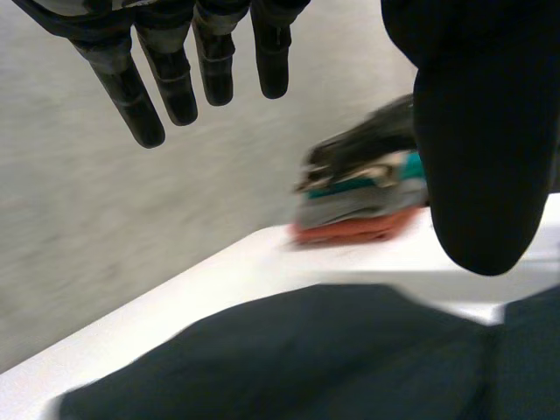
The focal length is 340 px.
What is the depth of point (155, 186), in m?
0.757
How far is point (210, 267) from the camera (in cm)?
75.8
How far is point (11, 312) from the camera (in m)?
0.538
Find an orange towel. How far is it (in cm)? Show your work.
Pixel: (354, 231)
Edge pixels: (295, 239), (408, 222)
Apparent size = √((408 - 295)² + (239 - 222)²) = 114 px
Actual size ≈ 21.5 cm
Distance = focal length × actual size / apparent size = 340 × 21.5 / 114 = 64.1 cm
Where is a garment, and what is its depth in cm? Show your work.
Pixel: (370, 201)
Edge pixels: (358, 189), (362, 217)
Apparent size = √((362 - 358)² + (217 - 189)²) = 28 px
Actual size ≈ 4.7 cm
Distance = focal length × actual size / apparent size = 340 × 4.7 / 28 = 57.1 cm
